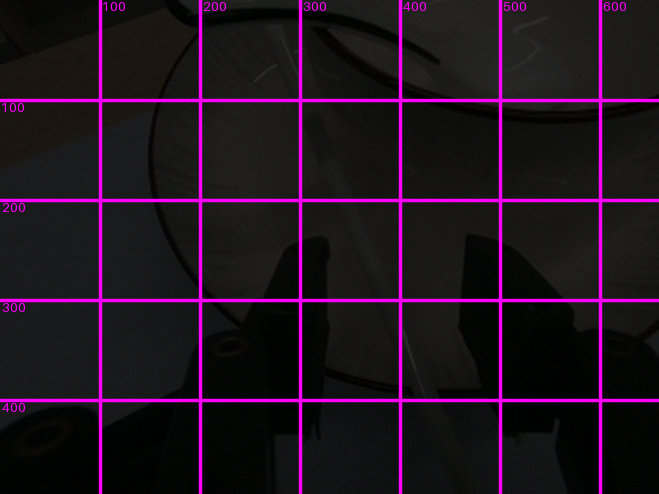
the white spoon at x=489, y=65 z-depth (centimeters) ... 15.1
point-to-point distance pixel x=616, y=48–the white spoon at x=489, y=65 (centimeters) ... 3.8
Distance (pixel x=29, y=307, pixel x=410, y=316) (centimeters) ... 12.9
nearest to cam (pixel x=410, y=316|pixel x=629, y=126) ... pixel x=629, y=126
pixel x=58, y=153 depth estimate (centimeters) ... 18.7
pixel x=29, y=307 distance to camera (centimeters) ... 15.7
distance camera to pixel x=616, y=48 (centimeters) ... 13.4
